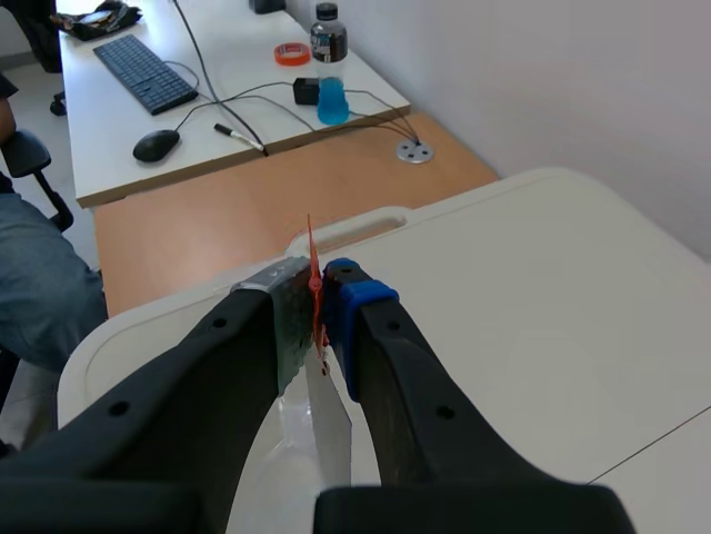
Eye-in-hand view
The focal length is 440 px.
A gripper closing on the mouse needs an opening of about 2.2 in.
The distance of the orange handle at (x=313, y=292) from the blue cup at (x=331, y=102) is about 34.2 in.
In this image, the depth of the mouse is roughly 33.4 in.
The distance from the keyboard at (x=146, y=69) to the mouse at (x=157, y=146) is 14.2 in.
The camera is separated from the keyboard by 42.1 in.
